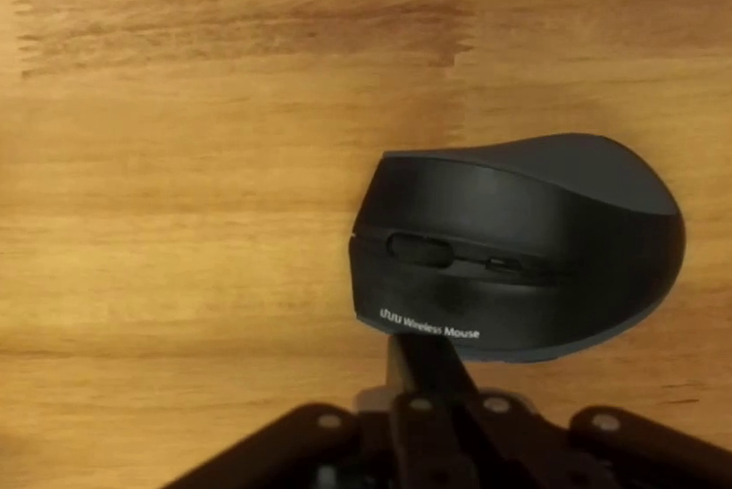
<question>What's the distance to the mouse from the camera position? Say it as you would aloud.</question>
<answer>One hundred seventy-nine millimetres</answer>
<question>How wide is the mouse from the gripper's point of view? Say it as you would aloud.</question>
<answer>Sixty-three millimetres</answer>
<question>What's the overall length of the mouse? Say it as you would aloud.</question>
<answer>Ninety-seven millimetres</answer>
